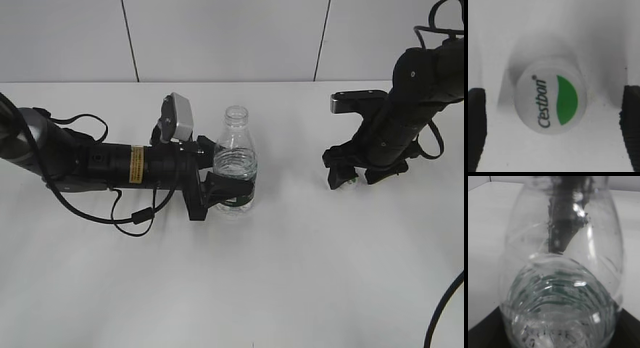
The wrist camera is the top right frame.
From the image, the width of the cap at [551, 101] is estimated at 29 mm.
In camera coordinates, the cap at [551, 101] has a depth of 109 mm.
